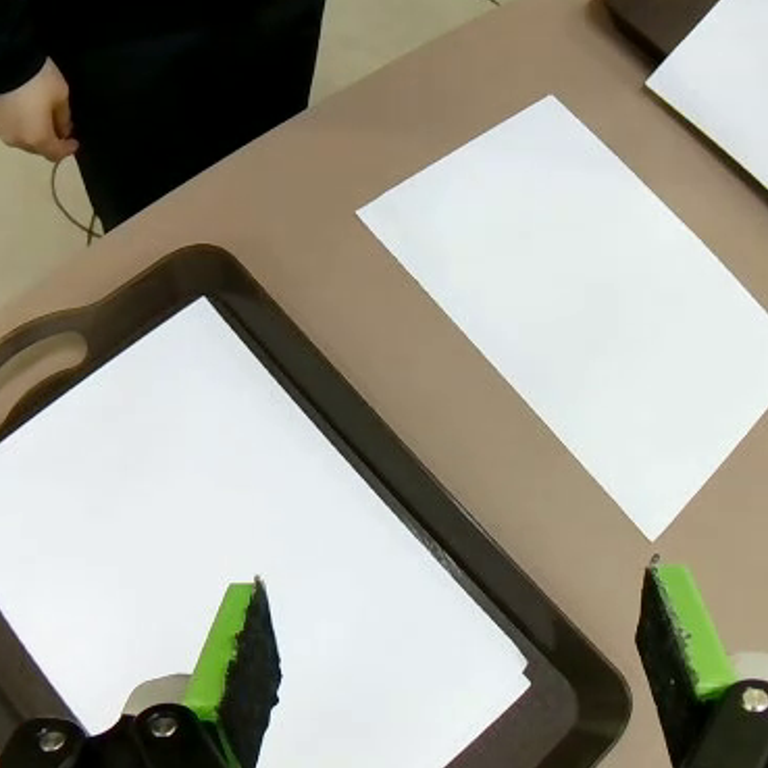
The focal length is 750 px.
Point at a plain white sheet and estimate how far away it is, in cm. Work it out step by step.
Position in the image: (623, 334)
Endpoints: (459, 150), (729, 450)
Size in pixels = √((729 - 459)² + (450 - 150)²) = 404 px
Real size ≈ 29.5 cm
Depth = focal length · real size / size in pixels = 750 · 29.5 / 404 = 54.8 cm
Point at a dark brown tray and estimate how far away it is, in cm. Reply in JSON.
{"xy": [550, 739], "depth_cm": 40.5}
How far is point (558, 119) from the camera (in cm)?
57.4
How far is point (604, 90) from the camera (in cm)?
59.9
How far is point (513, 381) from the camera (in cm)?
48.2
